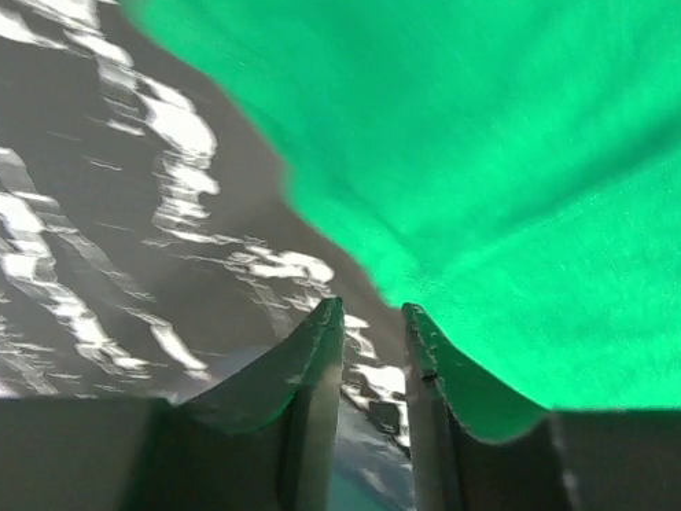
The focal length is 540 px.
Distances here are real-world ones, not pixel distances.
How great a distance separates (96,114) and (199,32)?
5.7cm

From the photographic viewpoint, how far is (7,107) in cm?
20.9

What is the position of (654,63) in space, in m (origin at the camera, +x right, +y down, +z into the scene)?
(0.084, -0.051, 0.136)

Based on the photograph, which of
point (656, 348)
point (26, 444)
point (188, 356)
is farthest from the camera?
point (188, 356)

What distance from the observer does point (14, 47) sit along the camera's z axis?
191 mm

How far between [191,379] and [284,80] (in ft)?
0.576

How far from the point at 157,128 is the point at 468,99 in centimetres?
11.1

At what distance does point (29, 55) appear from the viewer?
192mm

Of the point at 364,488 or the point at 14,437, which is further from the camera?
the point at 364,488

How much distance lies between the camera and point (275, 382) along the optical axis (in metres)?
0.088

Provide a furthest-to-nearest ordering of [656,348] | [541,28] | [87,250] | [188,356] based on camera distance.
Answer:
[188,356] → [87,250] → [656,348] → [541,28]

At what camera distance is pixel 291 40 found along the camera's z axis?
16.2 cm

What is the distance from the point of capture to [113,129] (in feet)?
0.660

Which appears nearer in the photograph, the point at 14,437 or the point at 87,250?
the point at 14,437

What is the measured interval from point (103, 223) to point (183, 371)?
91 mm

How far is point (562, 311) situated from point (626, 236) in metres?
0.038

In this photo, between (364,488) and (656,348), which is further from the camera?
(364,488)

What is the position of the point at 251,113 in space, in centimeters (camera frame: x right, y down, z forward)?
(-2.9, -4.8, 18.1)

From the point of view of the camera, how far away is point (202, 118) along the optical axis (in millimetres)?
187

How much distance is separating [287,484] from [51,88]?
0.624 feet

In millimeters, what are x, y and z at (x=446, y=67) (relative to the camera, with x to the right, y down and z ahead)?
(31, -55, 153)

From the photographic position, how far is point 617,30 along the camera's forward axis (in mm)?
134

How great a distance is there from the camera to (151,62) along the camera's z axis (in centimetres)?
18.0
